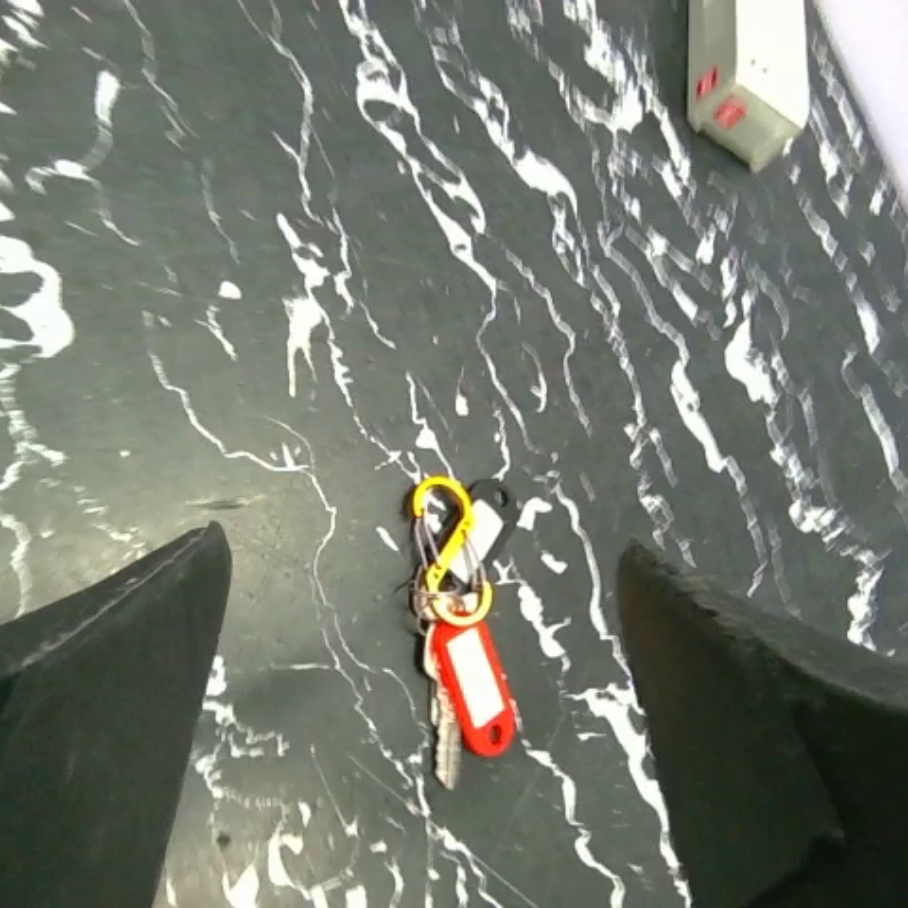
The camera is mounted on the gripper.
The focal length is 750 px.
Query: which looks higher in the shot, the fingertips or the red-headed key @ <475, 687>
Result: The fingertips
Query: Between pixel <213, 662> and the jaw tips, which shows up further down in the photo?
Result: Pixel <213, 662>
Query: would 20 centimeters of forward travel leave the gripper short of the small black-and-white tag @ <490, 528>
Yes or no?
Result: No
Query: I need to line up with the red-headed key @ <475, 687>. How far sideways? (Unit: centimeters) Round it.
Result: right 2
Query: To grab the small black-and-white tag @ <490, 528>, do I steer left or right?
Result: right
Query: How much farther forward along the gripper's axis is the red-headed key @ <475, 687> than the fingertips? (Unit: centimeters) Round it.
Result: 2
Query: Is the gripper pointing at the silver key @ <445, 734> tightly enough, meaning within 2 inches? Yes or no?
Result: No
